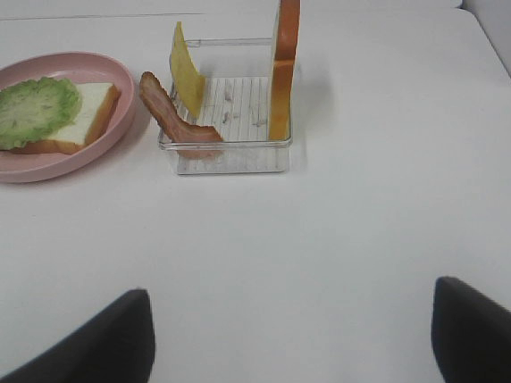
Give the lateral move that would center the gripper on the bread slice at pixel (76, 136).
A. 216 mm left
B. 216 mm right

A

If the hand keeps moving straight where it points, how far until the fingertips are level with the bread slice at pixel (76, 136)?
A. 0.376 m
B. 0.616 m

A

